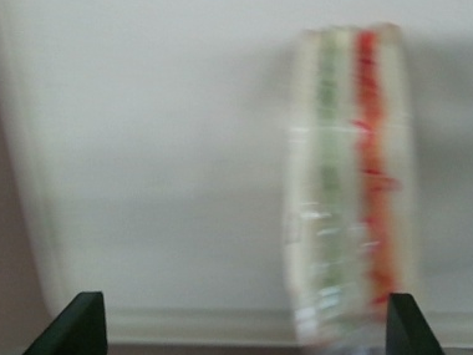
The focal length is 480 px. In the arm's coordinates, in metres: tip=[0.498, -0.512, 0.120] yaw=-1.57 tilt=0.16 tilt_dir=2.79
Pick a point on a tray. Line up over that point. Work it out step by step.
Tray: pixel (132, 87)
Going straight down, the gripper lands at: (274, 173)
Error right in the picture ~ -0.076 m
Error up in the picture ~ 0.049 m
Picture right, in the arm's axes = (cos(yaw), sin(yaw)) = (cos(-1.57), sin(-1.57)) = (0.001, -1.000)
Picture up, in the arm's axes = (-sin(yaw), cos(yaw)) = (1.000, 0.001)
Move = error right * picture right + error up * picture up = -0.076 * (0.001, -1.000) + 0.049 * (1.000, 0.001) = (0.049, 0.076) m
New position = tip + move = (0.498, -0.512) + (0.049, 0.076) = (0.547, -0.436) m
Length of the move = sqrt(0.049**2 + 0.076**2) = 0.090 m
Lined up to begin with (within 0.02 m)? 0.090 >= 0.02, so no
